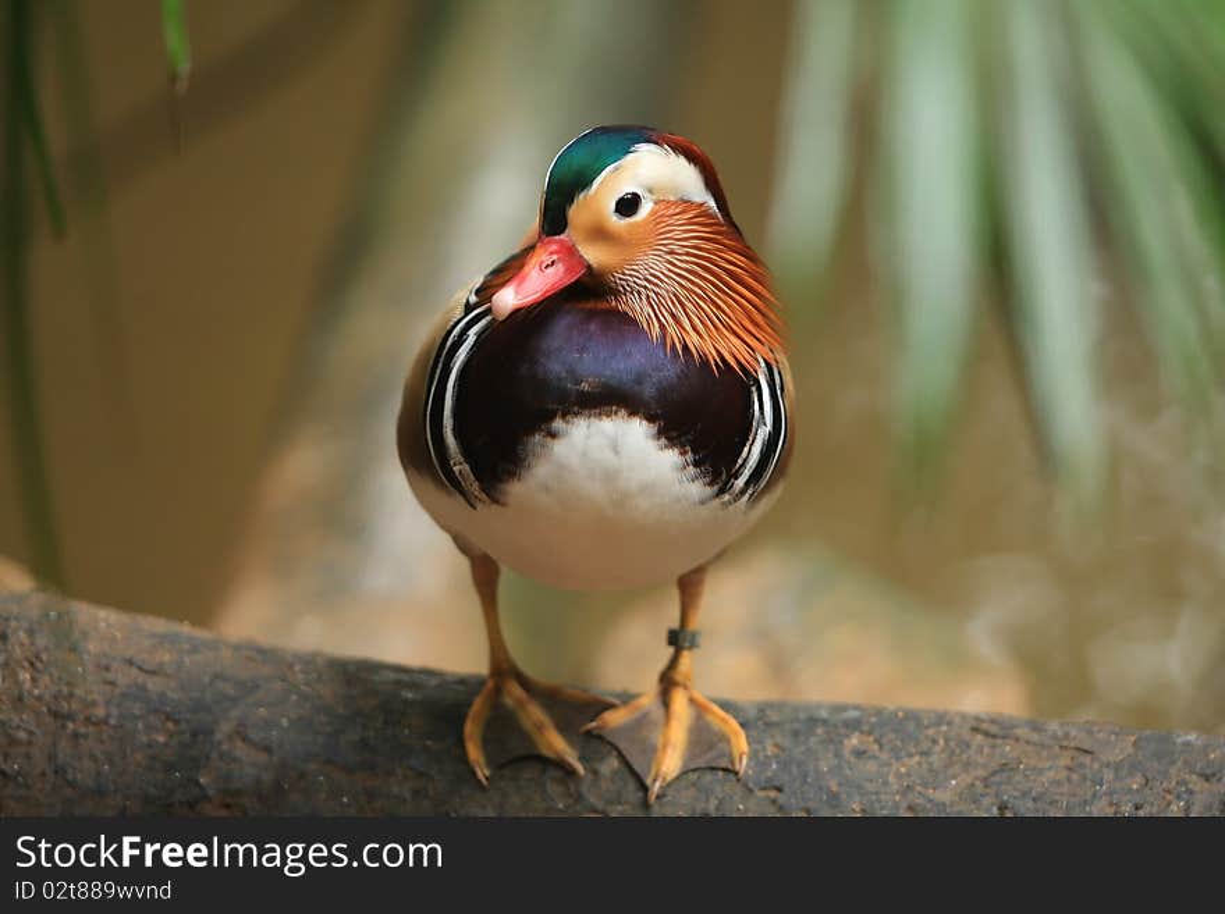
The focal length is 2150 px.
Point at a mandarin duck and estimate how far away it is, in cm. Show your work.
Position in the image: (609, 427)
Endpoints: (581, 772), (625, 127)
Size in pixels = √((625 - 581)² + (772 - 127)²) = 646 px
Actual size ≈ 25.0 cm
Distance from the camera = focal length · actual size / size in pixels = 2150 · 25.0 / 646 = 83.2 cm
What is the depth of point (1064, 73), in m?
0.813
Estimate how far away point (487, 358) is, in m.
0.832
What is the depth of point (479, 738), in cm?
95.8
